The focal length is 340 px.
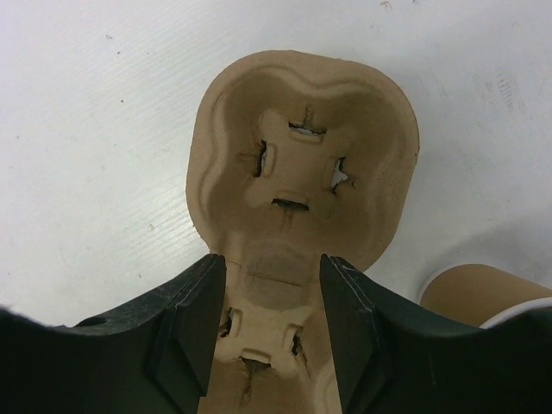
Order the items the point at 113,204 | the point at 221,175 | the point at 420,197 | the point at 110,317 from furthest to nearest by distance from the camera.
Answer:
the point at 113,204, the point at 420,197, the point at 221,175, the point at 110,317

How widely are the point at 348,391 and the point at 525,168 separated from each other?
19.3 cm

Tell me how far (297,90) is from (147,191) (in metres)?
0.134

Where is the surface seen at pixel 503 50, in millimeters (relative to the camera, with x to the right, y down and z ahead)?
(139, -94, 204)

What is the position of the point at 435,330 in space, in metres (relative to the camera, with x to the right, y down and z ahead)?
(0.031, 0.024, 0.065)

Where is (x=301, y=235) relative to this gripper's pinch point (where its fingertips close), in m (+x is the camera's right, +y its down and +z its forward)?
(0.017, -0.003, 0.032)

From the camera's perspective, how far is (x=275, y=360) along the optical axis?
0.729 ft

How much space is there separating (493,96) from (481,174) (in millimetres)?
49

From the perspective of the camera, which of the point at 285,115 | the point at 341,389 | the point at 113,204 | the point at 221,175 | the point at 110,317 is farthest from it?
the point at 113,204

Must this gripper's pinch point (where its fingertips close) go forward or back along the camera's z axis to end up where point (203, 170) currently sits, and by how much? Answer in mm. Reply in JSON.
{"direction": "forward", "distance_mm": 19}

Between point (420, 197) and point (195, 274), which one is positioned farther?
point (420, 197)

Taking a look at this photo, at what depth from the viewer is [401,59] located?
210 millimetres

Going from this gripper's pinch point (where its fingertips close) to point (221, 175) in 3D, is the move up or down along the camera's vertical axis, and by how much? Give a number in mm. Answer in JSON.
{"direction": "up", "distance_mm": 34}

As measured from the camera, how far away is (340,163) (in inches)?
8.13

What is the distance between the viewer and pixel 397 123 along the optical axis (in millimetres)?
156

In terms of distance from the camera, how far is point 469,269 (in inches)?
7.92

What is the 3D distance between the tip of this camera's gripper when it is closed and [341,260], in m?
0.034

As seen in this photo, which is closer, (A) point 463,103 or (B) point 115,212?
(A) point 463,103

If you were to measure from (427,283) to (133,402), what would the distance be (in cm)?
20.9

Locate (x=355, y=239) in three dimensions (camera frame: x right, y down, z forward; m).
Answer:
(0.041, 0.017, 0.173)

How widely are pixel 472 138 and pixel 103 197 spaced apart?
25.3 cm

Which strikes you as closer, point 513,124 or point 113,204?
point 513,124

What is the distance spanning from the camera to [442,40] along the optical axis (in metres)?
0.206

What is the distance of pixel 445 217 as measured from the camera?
221mm

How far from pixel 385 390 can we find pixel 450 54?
210 mm

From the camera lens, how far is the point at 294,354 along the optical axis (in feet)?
0.731

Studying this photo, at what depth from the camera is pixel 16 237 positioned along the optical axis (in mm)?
254
